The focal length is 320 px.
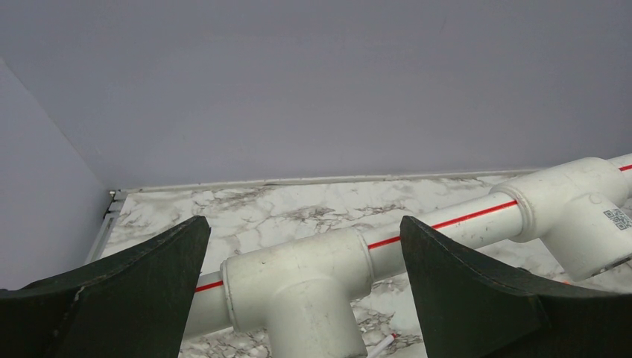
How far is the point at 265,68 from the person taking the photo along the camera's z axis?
0.51 meters

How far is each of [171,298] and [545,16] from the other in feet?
1.96

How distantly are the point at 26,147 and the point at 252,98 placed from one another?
36.3cm

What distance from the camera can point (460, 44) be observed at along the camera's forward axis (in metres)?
0.49

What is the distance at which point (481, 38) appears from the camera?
488 millimetres

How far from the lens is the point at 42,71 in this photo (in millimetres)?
491

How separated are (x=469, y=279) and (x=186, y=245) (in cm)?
9.8

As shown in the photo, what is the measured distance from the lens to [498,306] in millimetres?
71

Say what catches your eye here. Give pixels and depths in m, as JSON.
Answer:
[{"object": "white T-fitting", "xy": [298, 286], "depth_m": 0.133}]

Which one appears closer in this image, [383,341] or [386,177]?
[383,341]

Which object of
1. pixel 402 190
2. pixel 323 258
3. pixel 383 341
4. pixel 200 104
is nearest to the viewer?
pixel 323 258

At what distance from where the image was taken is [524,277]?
0.262 ft

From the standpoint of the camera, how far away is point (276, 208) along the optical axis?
652mm

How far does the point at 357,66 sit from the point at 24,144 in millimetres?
538

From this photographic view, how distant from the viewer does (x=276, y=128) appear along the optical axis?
0.60 metres

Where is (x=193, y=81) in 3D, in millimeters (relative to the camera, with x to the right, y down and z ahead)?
(-203, -163, 519)

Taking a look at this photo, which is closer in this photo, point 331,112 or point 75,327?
point 75,327

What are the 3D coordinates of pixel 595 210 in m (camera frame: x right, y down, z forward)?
(0.135, 0.014, 0.155)
